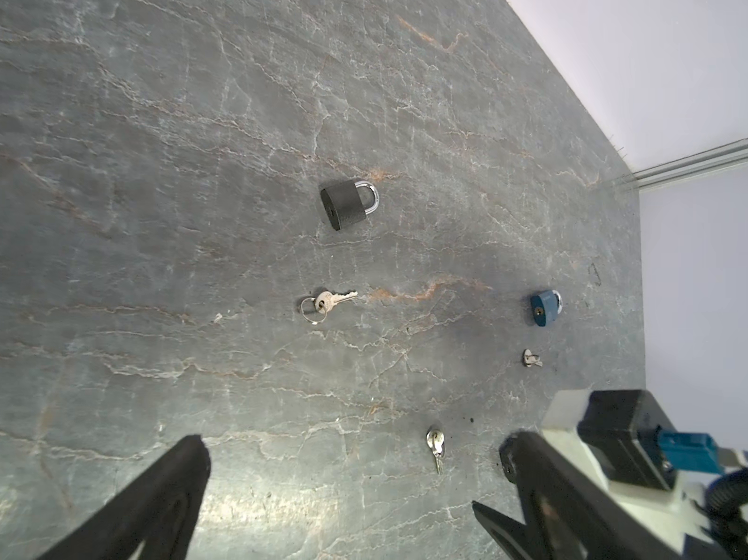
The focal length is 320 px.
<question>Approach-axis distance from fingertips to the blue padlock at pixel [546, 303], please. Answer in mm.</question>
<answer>276 mm</answer>
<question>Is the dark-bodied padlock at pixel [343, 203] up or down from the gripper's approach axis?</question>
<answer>Up</answer>
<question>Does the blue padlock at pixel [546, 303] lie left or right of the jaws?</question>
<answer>Right</answer>
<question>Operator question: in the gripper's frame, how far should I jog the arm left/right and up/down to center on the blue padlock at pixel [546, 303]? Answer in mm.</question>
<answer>Right 246 mm / down 120 mm</answer>
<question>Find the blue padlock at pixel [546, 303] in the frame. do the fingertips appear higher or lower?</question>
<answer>Lower</answer>
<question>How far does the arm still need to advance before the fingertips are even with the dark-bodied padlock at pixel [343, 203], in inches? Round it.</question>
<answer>7 in</answer>
